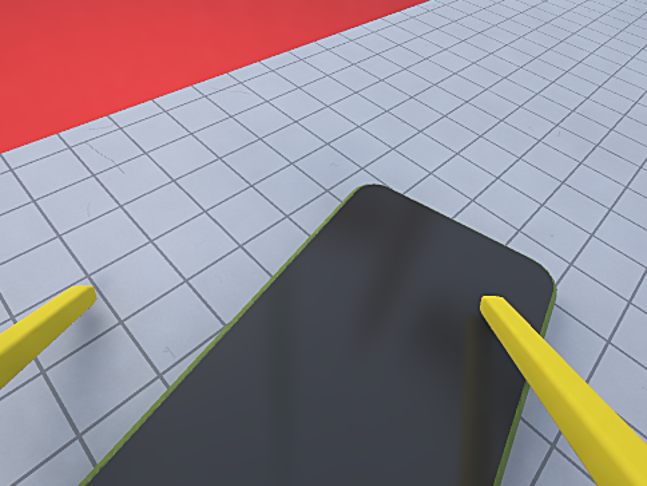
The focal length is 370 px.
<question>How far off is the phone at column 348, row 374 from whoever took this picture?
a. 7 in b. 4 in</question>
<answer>b</answer>
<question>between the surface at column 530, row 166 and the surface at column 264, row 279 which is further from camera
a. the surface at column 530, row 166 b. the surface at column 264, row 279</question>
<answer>a</answer>
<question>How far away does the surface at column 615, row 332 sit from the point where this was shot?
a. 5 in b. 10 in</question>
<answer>a</answer>
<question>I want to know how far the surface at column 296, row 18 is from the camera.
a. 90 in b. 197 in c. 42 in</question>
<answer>a</answer>
